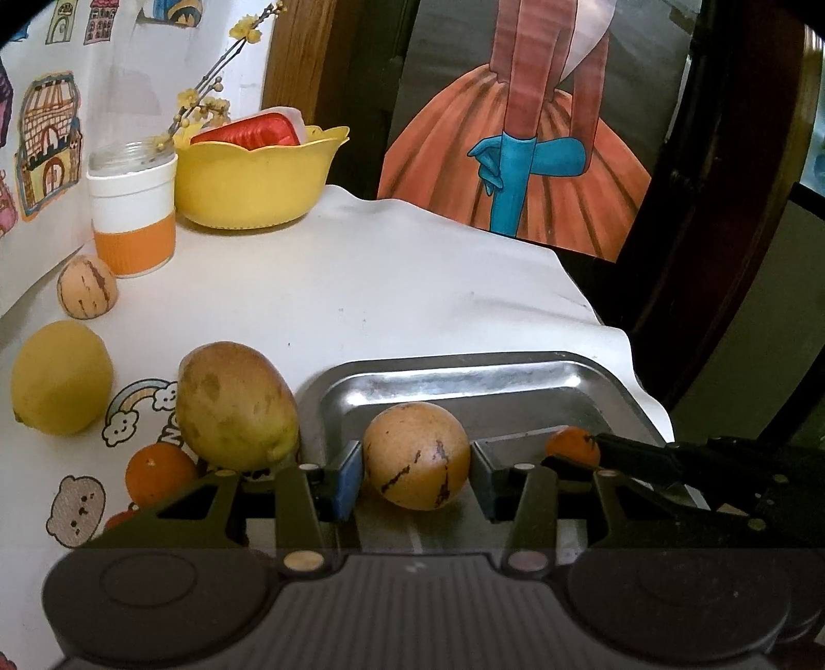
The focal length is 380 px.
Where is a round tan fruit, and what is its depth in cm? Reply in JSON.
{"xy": [416, 447], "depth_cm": 14.1}
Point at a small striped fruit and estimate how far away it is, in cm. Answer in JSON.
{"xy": [96, 289], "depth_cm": 19.1}
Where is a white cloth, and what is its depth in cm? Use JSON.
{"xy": [362, 280], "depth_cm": 31.3}
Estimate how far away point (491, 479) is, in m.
0.114
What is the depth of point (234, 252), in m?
0.311
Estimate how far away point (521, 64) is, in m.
0.539
